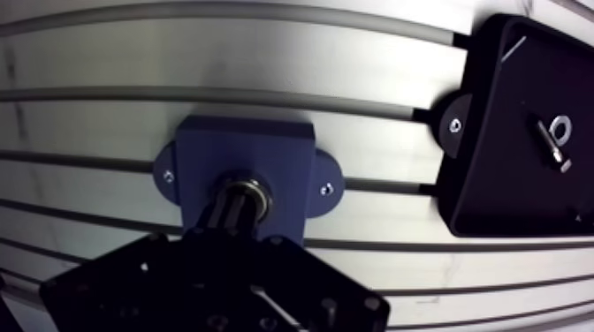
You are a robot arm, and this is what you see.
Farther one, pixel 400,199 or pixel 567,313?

pixel 567,313

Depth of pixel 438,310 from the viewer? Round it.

0.27 metres

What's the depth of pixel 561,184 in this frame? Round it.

0.21 metres

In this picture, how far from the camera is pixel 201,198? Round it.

0.19 metres

